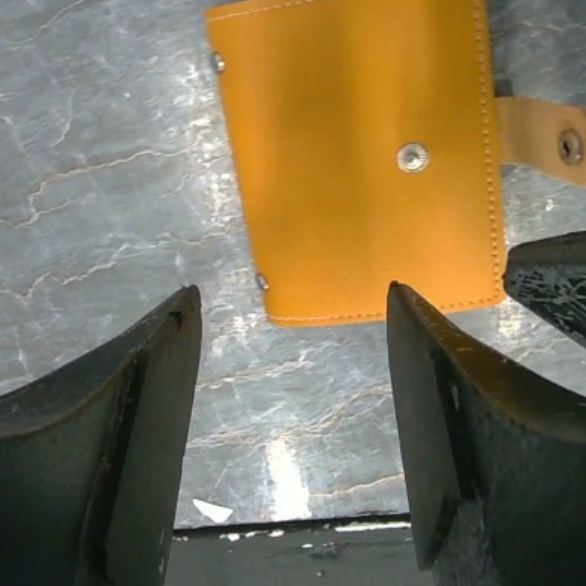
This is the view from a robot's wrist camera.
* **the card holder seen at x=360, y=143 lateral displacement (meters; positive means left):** -0.020
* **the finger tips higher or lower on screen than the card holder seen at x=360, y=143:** lower
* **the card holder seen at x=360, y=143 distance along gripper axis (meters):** 0.050
